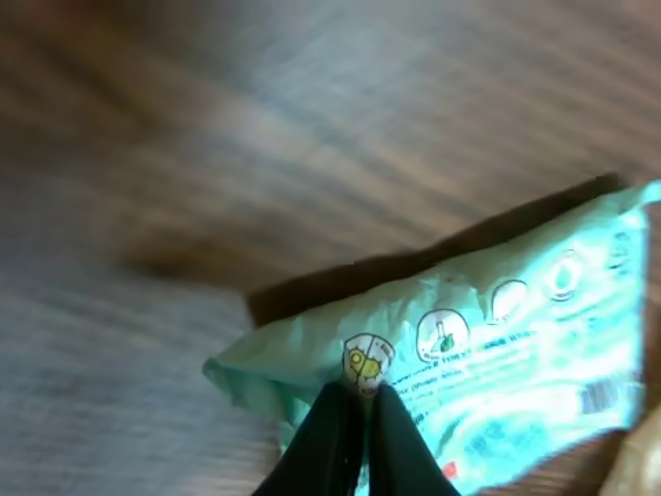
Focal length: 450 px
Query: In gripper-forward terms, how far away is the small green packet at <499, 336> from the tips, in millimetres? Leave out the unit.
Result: 19
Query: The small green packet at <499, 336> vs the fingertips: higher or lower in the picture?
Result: higher
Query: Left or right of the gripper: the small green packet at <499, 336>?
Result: right
